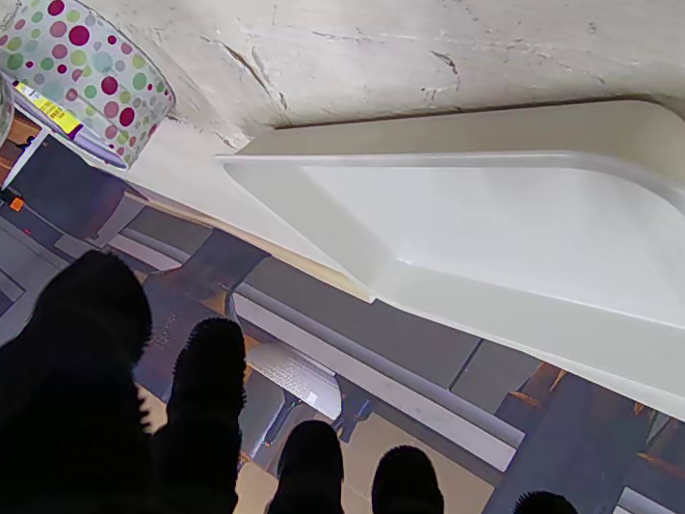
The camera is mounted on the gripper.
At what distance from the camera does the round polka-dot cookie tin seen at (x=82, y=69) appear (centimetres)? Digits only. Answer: 35.1
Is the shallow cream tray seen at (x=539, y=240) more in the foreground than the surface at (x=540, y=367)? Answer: Yes
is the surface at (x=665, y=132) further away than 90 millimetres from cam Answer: Yes
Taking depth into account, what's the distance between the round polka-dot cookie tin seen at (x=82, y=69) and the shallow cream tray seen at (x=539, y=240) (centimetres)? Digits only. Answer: 31.6
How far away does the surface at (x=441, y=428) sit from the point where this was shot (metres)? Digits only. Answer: 0.540
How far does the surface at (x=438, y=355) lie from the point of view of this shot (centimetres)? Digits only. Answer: 58.4
